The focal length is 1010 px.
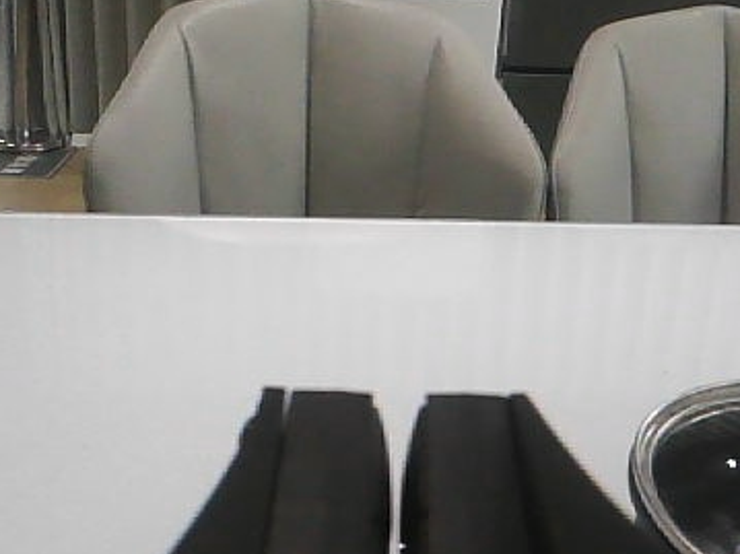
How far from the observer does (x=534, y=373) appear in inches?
24.29

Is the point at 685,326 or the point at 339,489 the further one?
the point at 685,326

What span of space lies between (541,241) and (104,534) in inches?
19.66

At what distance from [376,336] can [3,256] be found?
0.963ft

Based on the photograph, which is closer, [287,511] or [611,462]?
[287,511]

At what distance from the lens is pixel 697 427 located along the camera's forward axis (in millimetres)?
395

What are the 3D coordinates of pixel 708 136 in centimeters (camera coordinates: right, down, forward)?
(40.8, -16.9, 120.4)

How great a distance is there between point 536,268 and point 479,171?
1.092ft

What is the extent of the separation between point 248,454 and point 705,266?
0.767 metres

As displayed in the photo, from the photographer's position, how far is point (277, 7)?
1160 millimetres

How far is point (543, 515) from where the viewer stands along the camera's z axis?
0.087 metres

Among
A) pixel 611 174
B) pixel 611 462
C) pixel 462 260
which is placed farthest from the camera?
pixel 611 174

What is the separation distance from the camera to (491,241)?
33.39 inches

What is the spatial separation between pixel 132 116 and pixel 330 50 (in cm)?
24.9

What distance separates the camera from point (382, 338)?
0.656 metres

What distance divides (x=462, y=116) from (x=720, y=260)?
1.245ft

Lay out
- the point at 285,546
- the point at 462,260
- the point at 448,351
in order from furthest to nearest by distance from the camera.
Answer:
1. the point at 462,260
2. the point at 448,351
3. the point at 285,546

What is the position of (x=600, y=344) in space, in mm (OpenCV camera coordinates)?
(152, 45, 663)

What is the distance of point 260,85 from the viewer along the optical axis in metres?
1.146

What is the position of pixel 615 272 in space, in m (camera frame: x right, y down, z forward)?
(0.193, -0.003, 0.793)

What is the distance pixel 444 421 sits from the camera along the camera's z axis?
0.351ft

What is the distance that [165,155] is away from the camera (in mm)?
1082
